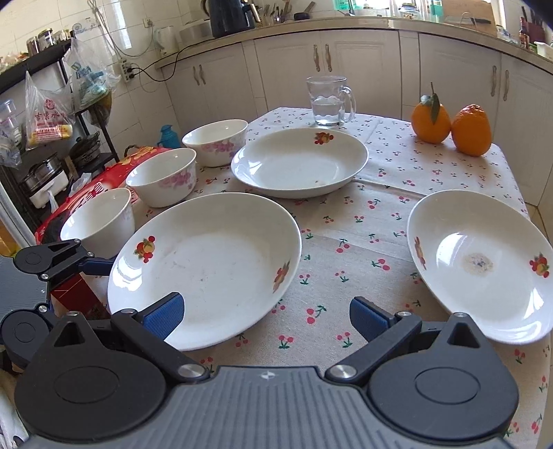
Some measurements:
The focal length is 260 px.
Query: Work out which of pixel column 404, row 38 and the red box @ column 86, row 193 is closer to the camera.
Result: the red box @ column 86, row 193
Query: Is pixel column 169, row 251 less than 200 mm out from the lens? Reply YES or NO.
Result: NO
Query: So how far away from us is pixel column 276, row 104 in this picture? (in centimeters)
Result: 130.2 cm
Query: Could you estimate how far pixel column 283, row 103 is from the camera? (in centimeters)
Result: 127.3 cm
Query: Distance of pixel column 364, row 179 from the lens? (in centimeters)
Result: 31.6 cm
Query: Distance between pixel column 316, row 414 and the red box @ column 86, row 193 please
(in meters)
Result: 0.694 m
